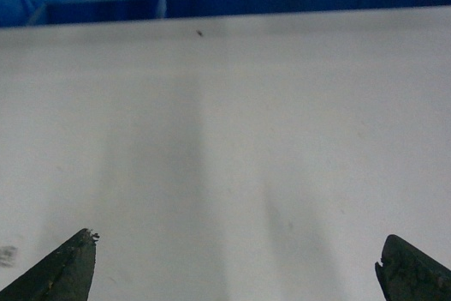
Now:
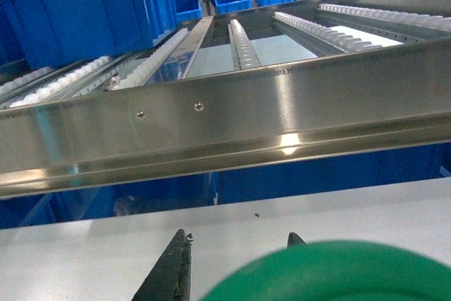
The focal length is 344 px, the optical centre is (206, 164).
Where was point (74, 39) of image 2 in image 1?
out of view
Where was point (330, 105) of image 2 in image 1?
out of view
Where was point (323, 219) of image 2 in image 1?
[281, 43]
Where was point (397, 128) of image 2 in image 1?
out of view
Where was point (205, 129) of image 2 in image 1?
out of view
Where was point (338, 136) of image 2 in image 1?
out of view
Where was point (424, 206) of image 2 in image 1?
[404, 35]
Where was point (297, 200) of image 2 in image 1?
[253, 20]
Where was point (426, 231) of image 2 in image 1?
[401, 62]
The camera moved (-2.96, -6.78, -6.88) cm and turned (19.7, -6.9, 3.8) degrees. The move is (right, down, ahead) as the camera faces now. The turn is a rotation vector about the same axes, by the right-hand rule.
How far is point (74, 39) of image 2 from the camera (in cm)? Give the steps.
Match in image 1: out of view, so can't triangulate
Estimated depth ≈ 80.2 cm
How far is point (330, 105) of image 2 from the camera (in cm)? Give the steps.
Match in image 1: out of view, so can't triangulate
Estimated depth ≈ 31.4 cm
